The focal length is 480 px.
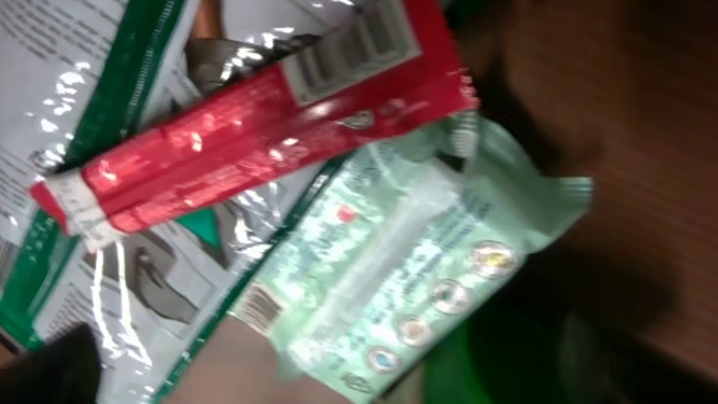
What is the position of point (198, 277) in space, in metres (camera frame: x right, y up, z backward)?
(-0.056, -0.027, -0.165)

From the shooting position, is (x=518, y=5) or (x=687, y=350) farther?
(x=687, y=350)

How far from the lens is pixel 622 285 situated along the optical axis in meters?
0.168

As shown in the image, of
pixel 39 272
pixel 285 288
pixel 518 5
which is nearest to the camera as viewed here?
pixel 518 5

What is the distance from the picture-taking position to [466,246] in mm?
139

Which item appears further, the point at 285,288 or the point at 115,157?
the point at 285,288

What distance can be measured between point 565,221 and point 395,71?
0.209ft

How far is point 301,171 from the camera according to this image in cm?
13.9

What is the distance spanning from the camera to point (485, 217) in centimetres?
13.3

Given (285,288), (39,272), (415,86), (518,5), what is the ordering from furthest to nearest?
(39,272), (285,288), (518,5), (415,86)

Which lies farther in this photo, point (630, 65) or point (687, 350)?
point (687, 350)

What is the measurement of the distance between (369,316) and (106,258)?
103 millimetres

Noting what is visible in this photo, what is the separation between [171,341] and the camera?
18.4 cm

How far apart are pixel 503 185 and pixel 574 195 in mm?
22

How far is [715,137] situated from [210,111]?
143mm

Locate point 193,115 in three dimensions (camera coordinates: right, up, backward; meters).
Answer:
(-0.047, 0.024, -0.131)

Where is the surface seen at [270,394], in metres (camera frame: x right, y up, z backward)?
(-0.041, -0.089, -0.222)

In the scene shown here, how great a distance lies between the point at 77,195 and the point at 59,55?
0.047 meters

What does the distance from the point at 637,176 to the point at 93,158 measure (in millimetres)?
170

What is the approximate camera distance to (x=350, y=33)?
0.113m

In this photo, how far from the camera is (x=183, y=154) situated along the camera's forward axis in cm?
13.7

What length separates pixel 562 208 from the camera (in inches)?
5.44

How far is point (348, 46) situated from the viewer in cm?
11.3
